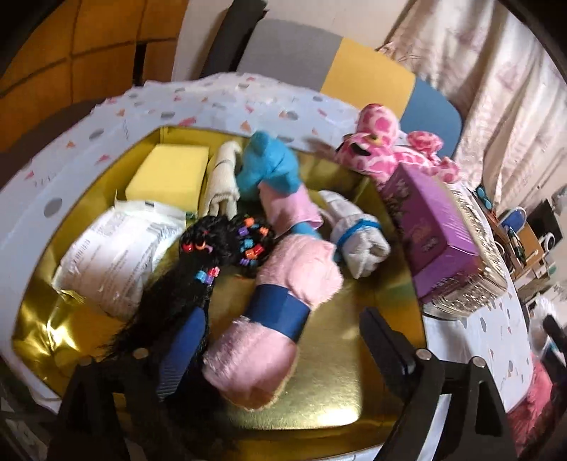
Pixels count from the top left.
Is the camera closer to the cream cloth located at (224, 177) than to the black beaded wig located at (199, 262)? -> no
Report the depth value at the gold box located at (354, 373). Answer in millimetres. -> 151 millimetres
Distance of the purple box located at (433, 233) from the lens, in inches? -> 5.9 inches
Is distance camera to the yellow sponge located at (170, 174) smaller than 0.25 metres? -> yes
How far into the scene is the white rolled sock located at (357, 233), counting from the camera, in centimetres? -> 18.6 centimetres
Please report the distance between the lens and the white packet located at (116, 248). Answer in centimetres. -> 11.9 centimetres
